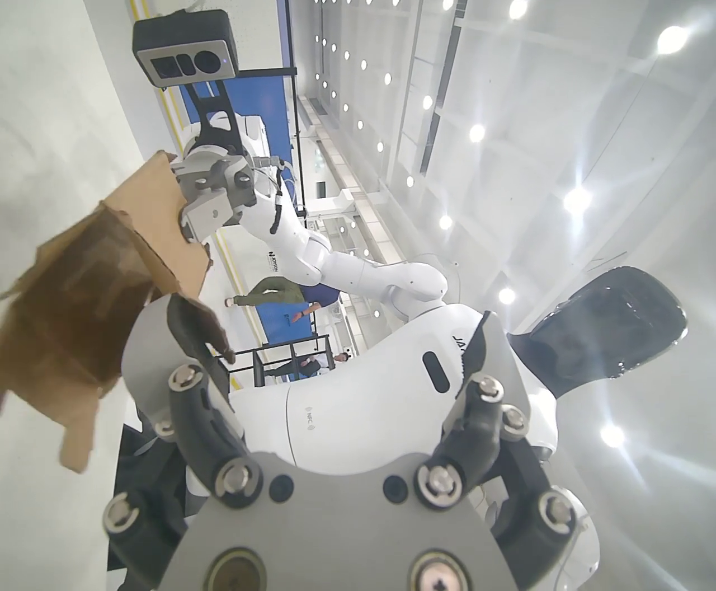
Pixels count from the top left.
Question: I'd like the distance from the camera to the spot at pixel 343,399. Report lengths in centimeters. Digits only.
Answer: 46

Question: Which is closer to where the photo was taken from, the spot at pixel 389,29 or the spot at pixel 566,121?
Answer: spot at pixel 566,121

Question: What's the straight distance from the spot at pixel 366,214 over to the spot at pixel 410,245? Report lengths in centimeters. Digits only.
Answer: 146

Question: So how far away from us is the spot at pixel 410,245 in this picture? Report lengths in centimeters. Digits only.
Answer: 590

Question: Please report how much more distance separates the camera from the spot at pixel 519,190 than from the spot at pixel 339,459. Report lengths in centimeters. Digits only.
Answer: 335

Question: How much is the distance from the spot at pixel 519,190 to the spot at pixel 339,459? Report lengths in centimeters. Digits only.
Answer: 462

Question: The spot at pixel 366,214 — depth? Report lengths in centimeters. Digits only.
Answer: 658

